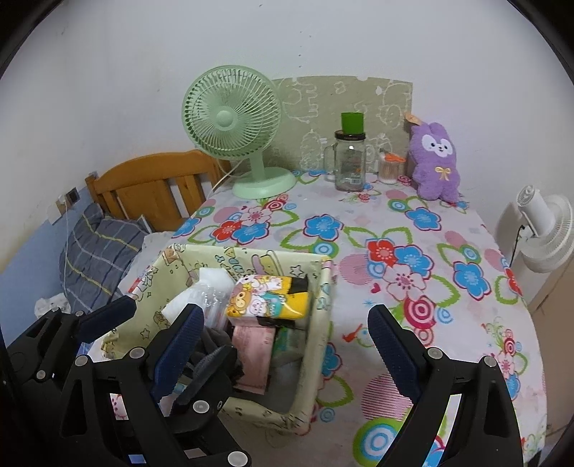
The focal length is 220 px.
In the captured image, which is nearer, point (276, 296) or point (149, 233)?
point (276, 296)

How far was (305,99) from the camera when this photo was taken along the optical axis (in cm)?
50.7

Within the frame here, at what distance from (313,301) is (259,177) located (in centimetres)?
44.2

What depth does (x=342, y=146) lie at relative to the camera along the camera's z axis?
0.444m

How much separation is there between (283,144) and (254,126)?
237 mm

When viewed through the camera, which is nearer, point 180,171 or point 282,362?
point 282,362

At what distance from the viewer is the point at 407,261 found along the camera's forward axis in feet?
1.031

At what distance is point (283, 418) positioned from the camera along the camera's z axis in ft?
0.334

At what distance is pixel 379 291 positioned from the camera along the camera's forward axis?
28.0cm

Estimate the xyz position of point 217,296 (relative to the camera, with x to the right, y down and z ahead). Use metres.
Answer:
(-0.069, 0.051, 0.215)

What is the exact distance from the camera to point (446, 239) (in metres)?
0.337

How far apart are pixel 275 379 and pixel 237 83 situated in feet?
1.538

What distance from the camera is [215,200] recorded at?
1.814ft

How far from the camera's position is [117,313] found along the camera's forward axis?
0.117 meters

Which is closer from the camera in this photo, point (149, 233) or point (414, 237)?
point (414, 237)

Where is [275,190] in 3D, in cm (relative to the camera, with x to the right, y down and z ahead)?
(-2.3, -13.8, 53.2)

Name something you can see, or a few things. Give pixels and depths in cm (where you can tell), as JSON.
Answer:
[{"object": "white round fan", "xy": [542, 230]}, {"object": "pale green desk fan", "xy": [231, 119], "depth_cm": 36.8}, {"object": "clear glass handled jar", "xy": [349, 162]}, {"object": "wooden headboard", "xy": [154, 187], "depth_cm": 77.8}, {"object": "cartoon tissue pack", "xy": [269, 298], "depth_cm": 19.0}, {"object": "flower-print tablecloth", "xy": [423, 230], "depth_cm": 36.6}]

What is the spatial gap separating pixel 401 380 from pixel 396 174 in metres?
0.562
